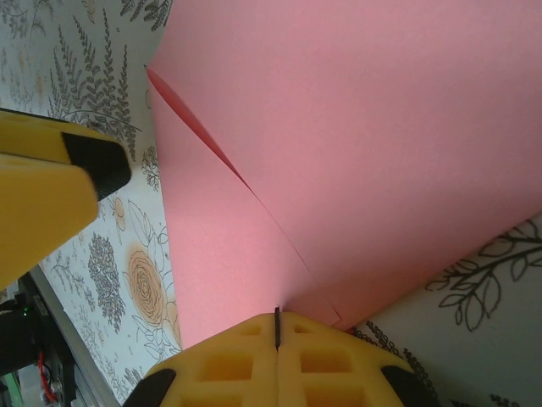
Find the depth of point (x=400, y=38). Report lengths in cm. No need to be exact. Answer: 6 centimeters
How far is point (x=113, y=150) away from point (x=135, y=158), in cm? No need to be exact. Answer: 3 centimeters
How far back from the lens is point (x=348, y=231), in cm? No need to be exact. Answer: 7 centimeters
